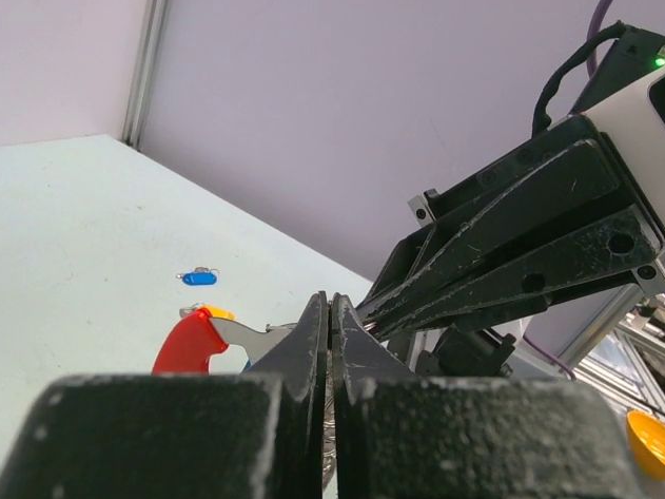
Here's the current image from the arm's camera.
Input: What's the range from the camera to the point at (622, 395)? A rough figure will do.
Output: 32 inches
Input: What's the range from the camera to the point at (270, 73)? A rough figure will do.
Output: 31 inches
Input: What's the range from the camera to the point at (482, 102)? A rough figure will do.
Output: 28 inches
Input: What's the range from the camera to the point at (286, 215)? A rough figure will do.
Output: 35 inches
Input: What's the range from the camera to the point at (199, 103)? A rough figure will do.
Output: 34 inches
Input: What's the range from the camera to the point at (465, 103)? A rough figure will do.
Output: 28 inches
